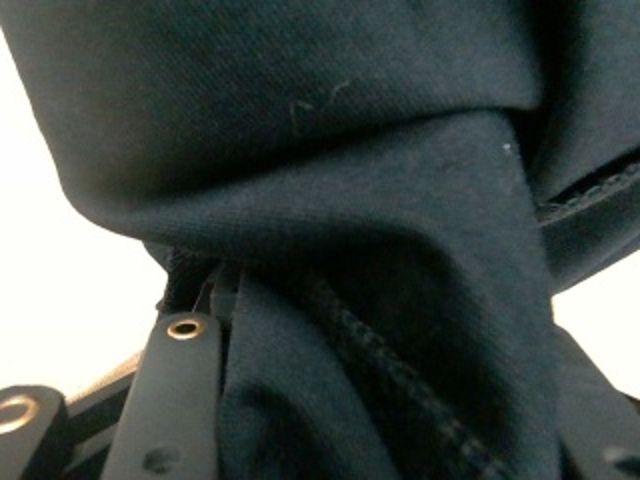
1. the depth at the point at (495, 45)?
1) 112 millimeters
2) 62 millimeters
2)
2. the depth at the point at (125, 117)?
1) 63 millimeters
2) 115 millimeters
1)
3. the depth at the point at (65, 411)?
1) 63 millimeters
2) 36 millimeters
1)
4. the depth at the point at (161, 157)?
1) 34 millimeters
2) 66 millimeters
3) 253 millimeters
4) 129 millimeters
2)
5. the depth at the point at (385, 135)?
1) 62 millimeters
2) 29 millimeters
1)
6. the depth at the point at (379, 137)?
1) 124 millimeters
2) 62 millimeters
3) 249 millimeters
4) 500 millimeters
2)
